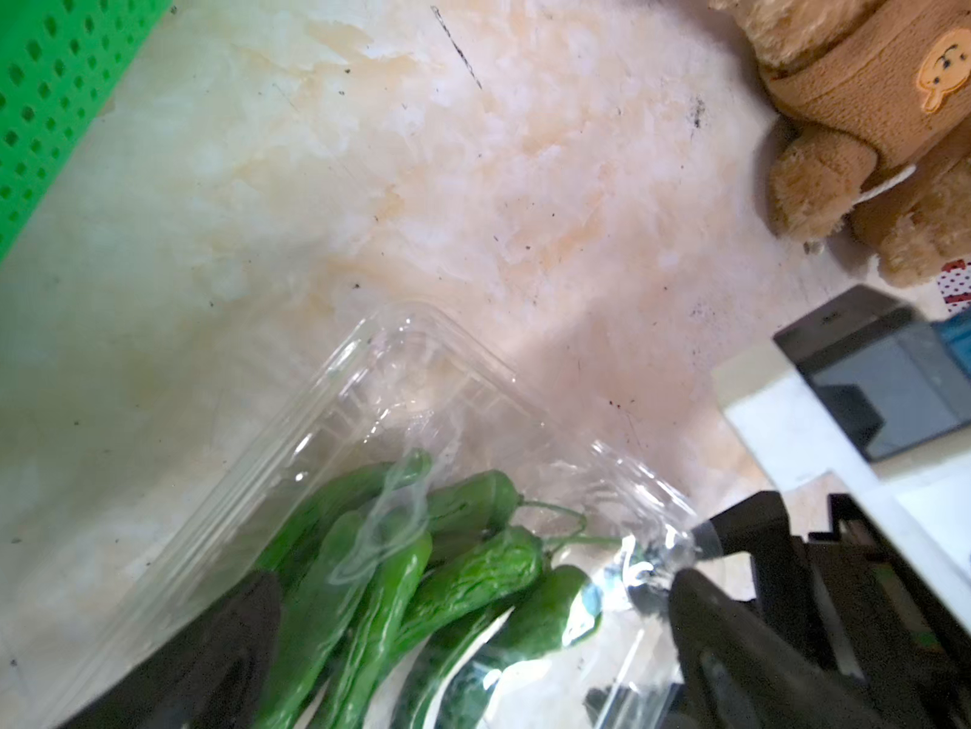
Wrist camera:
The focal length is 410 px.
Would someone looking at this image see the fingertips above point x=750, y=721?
yep
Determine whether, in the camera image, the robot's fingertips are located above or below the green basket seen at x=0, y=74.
below
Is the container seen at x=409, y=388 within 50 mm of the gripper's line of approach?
yep
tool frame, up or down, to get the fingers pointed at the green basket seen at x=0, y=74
up
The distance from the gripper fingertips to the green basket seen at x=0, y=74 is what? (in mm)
162
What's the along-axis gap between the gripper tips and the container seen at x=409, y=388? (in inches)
3.6
